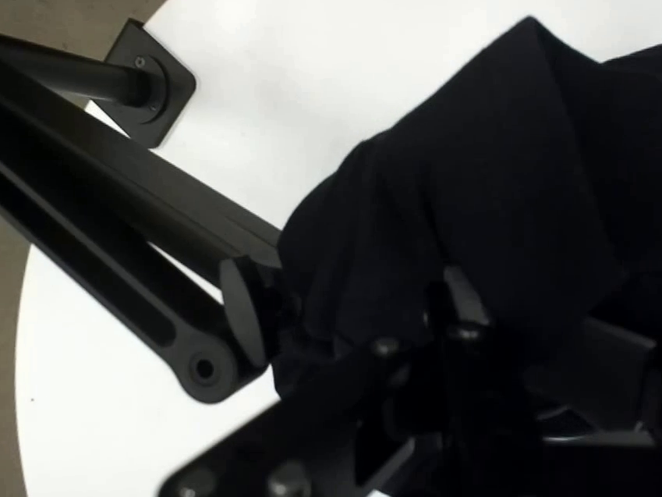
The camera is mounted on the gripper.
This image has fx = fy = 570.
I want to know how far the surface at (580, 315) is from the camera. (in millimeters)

About 127 millimeters.

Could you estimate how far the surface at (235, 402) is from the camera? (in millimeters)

496 millimeters, roughly.

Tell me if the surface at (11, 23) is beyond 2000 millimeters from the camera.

nope

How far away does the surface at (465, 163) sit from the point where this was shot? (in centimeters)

The surface at (465, 163) sits about 14.6 centimeters away.

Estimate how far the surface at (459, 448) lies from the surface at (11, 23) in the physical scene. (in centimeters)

Just about 186.4 centimeters.

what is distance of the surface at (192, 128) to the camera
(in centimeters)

49.1 centimeters, roughly.

